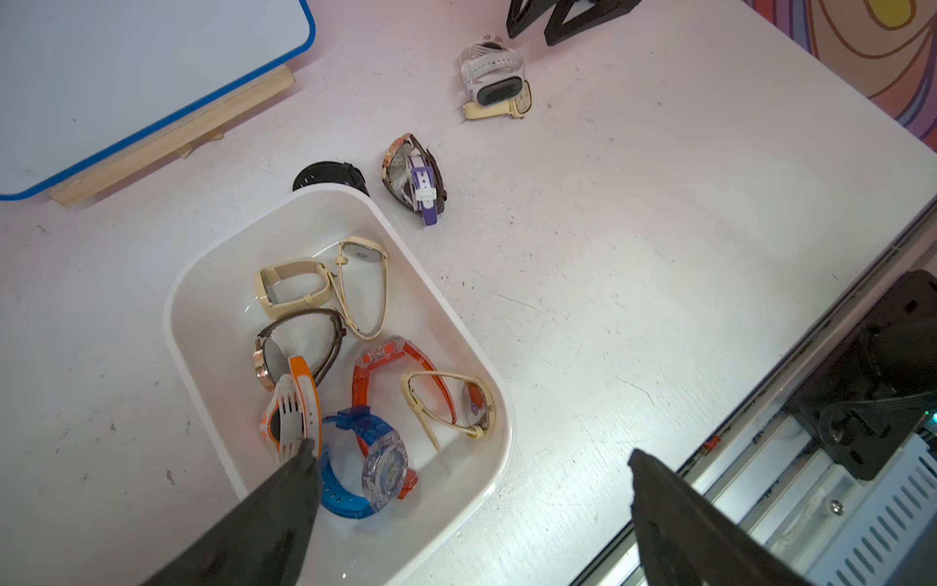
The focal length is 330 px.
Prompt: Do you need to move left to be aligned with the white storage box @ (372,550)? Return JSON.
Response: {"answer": true}

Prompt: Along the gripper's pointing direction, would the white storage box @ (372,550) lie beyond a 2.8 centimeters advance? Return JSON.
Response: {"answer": true}

